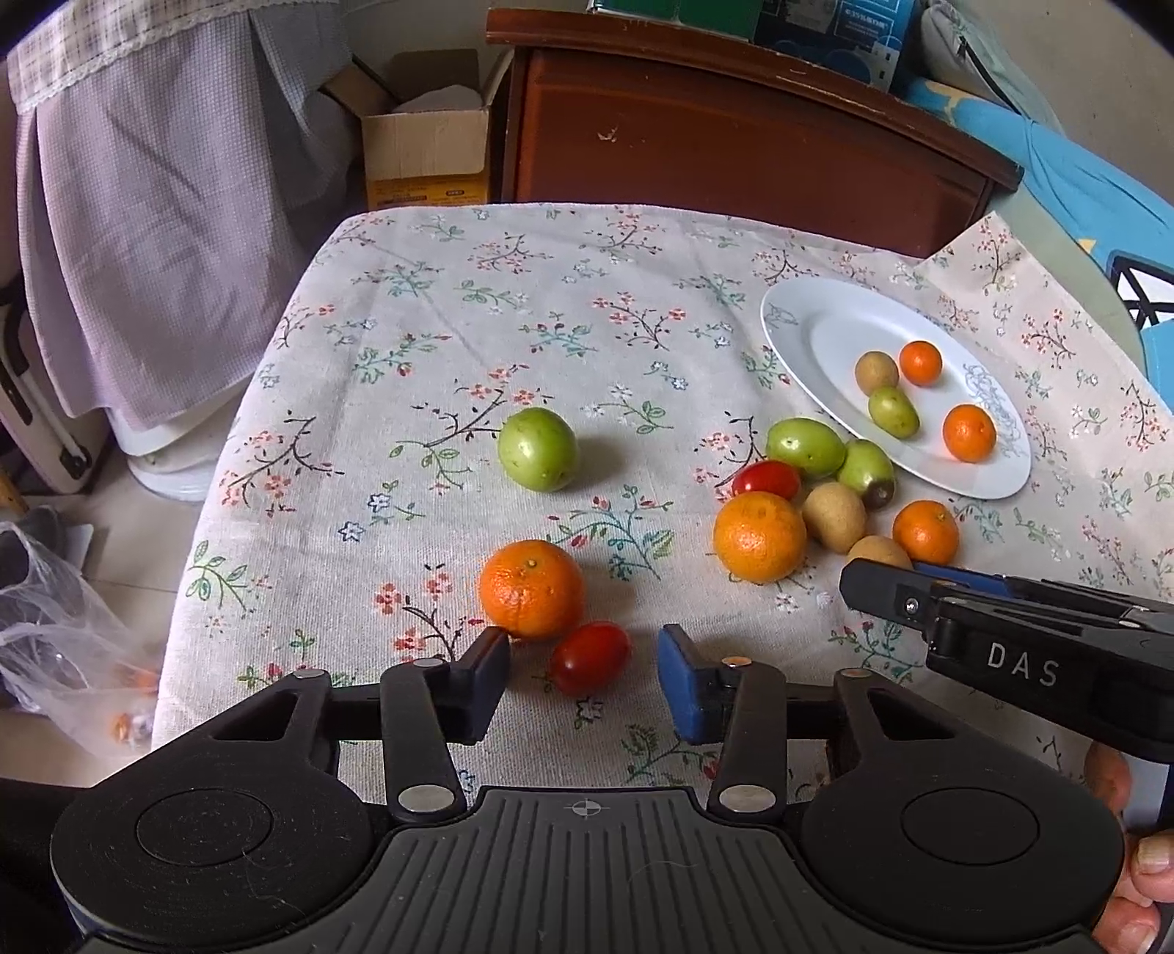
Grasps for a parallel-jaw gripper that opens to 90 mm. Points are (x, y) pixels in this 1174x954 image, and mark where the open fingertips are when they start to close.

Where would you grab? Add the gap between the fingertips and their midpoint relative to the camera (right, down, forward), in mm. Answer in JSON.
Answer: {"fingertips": [[469, 458], [603, 475]], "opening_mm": 53, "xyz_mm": [-20, -16, 211]}

